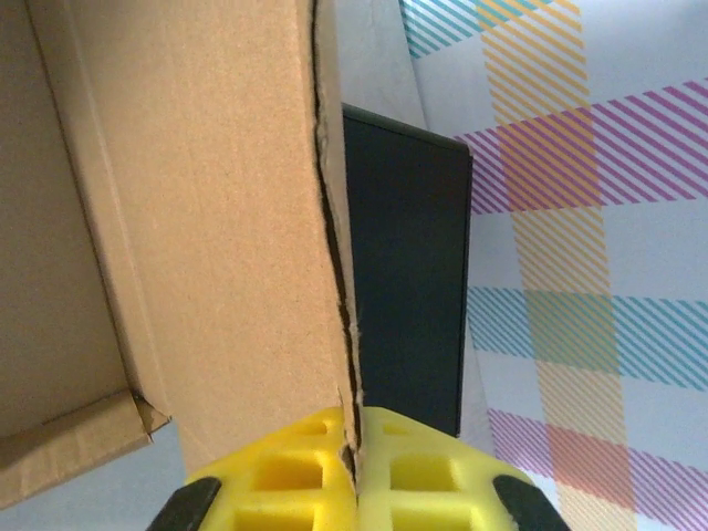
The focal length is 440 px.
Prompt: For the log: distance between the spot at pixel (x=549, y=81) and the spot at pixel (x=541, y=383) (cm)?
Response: roughly 33 centimeters

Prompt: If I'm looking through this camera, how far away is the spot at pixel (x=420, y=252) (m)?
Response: Maybe 0.38 meters.

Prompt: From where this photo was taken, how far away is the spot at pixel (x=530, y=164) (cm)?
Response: Approximately 42 centimeters.

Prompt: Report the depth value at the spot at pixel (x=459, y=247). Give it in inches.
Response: Somewhere near 16 inches.

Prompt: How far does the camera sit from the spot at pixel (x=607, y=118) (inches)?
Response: I'd say 14 inches.

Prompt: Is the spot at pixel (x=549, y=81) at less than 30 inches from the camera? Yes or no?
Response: Yes.

